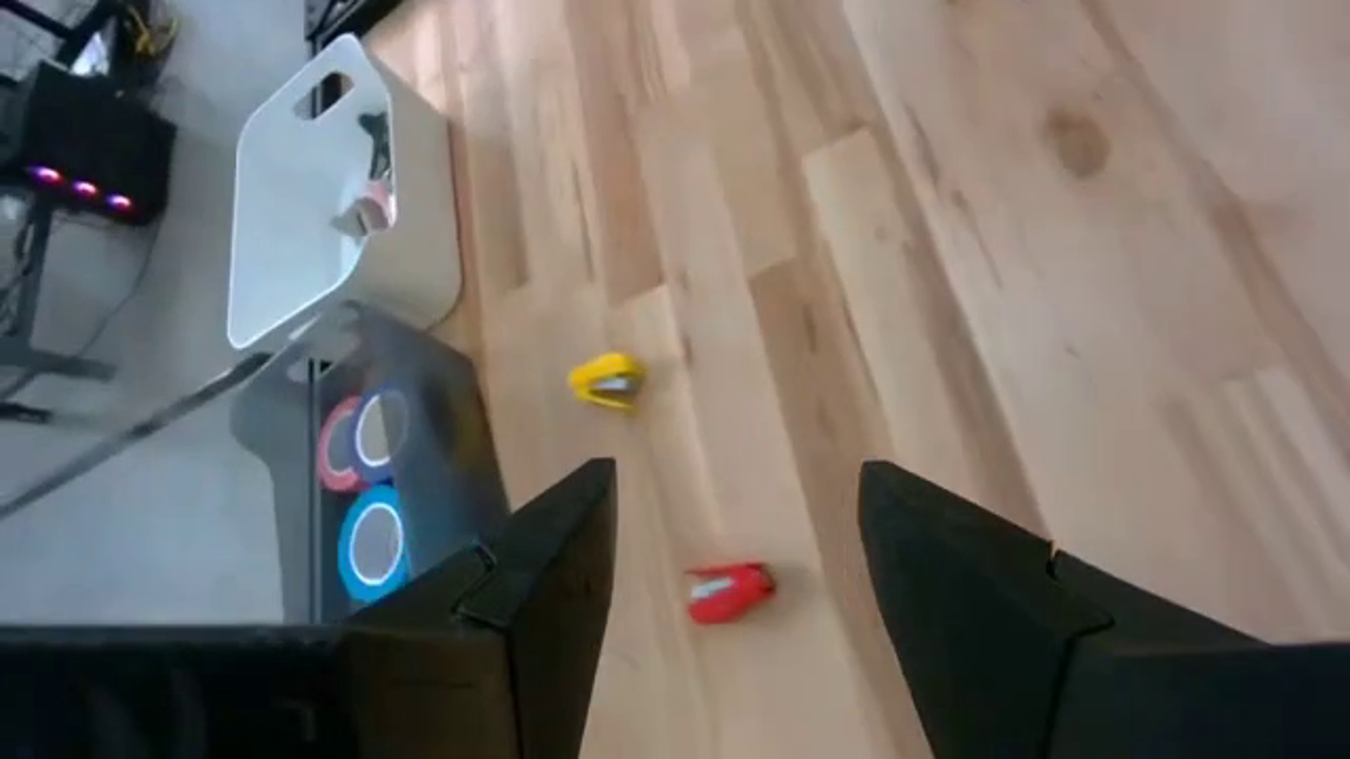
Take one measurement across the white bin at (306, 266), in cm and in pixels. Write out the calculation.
True size: about 15.9 cm
Opposite edges: (235, 199), (449, 180)
Size in pixels = sqrt((449 - 235)^2 + (199 - 180)^2) = 215 px
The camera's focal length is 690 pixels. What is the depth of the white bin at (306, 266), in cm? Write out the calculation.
Distance from the camera = focal length * true size / size in pixels = 690 * 15.9 / 215 = 51.0 cm
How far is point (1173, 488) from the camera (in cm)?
23.6
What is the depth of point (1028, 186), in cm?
28.5
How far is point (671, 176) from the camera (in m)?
0.387
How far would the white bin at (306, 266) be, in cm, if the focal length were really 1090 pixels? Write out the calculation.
Distance from the camera = focal length * true size / size in pixels = 1090 * 15.9 / 215 = 80.6 cm
